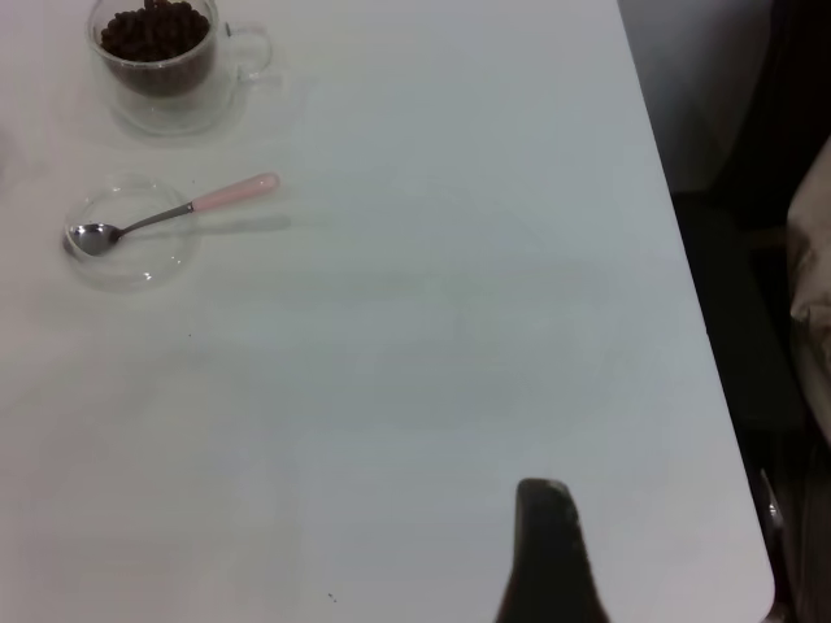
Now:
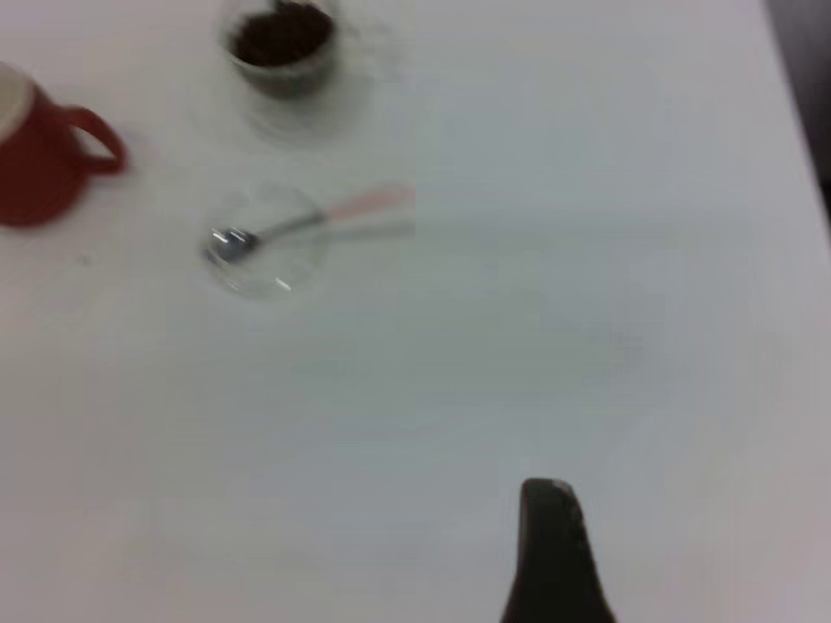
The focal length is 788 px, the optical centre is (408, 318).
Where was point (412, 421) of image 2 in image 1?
[276, 411]
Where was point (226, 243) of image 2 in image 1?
[85, 234]
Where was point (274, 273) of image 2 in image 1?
[138, 265]
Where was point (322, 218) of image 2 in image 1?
[191, 209]
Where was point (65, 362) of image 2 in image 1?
out of view
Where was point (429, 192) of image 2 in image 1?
[300, 192]
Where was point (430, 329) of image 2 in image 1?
[298, 322]
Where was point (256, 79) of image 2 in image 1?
[124, 73]
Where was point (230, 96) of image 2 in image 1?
[99, 93]
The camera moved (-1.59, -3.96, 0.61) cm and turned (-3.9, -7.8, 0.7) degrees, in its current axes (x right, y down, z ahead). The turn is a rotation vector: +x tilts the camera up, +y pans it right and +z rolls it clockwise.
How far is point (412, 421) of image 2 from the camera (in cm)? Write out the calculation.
Same point in image 1: (276, 411)
Lens distortion: small
Corrected for the turn = (276, 411) rotated by (3.9, 7.8, -0.7) degrees = (386, 357)
Shift in y = 357 - 421 = -64 px
Pixels from centre = 357 - 318 = 39 px
Depth = (focal length × move down - pixels from centre × move ahead) / shift = (788 × (-3.96) - 39 × 0.61) / (-64) = (-3120.48 - 23.79) / (-64) = -3144.27 / (-64) = 49.1 cm
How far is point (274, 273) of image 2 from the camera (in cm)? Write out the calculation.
Same point in image 1: (138, 265)
Lens distortion: small
Corrected for the turn = (138, 265) rotated by (3.9, 7.8, -0.7) degrees = (251, 216)
Shift in y = 216 - 273 = -57 px
Pixels from centre = 216 - 318 = -102 px
Depth = (focal length × move down - pixels from centre × move ahead) / shift = (788 × (-3.96) - (-102) × 0.61) / (-57) = (-3120.48 - (-62.22)) / (-57) = -3058.26 / (-57) = 53.7 cm
